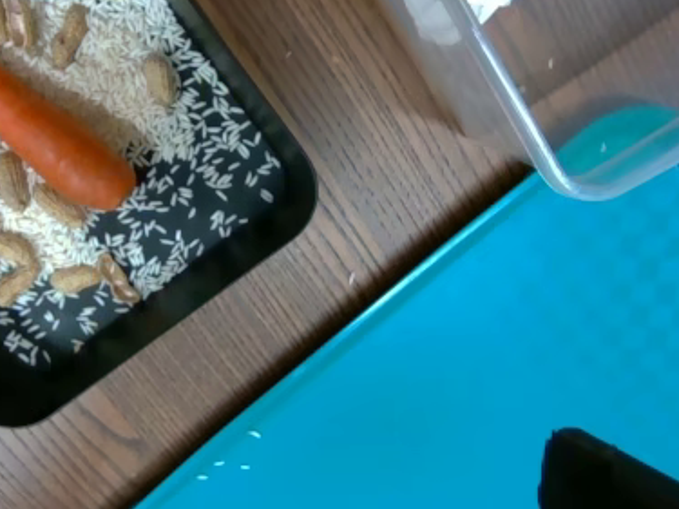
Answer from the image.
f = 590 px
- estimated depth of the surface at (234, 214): 11.0 in
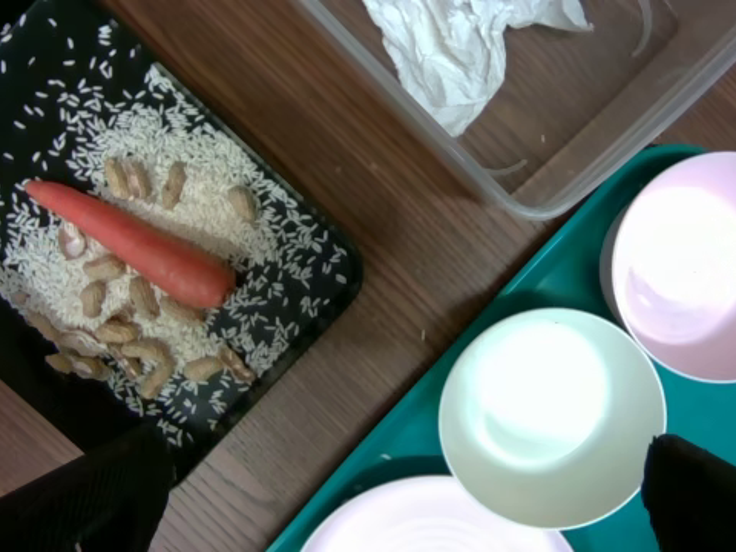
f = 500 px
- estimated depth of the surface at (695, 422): 11.4 in
